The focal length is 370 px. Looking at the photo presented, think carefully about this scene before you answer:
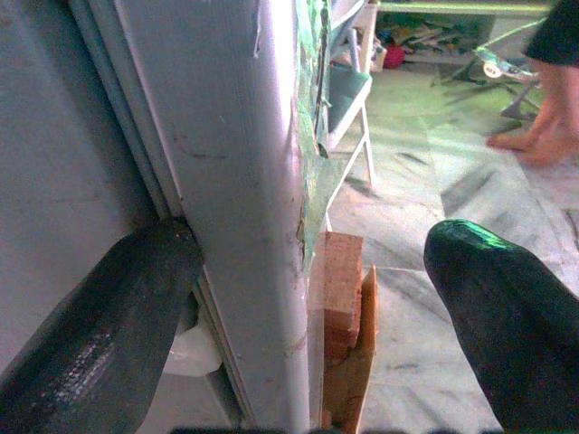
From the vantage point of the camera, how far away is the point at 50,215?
0.092 meters

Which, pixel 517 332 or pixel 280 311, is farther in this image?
pixel 280 311

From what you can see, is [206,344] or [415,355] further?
[415,355]

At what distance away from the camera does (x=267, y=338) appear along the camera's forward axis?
0.127 m

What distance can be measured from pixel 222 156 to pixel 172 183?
0.052 feet

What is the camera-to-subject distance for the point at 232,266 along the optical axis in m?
0.100

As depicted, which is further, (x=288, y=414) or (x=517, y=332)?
(x=288, y=414)

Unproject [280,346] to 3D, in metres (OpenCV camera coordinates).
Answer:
(-0.005, 0.047, 0.132)

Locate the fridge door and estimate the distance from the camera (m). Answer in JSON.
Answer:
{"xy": [240, 181], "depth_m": 0.081}

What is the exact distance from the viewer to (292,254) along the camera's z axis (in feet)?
0.335

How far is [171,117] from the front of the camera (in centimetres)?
7.2

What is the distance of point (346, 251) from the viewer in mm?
815

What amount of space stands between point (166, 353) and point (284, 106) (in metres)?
0.060

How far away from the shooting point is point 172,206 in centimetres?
9.0

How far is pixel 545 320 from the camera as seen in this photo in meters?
0.061

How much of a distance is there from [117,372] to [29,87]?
0.184ft

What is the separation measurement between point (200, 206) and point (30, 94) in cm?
4.0

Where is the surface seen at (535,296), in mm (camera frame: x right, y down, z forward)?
(42, 14, 64)
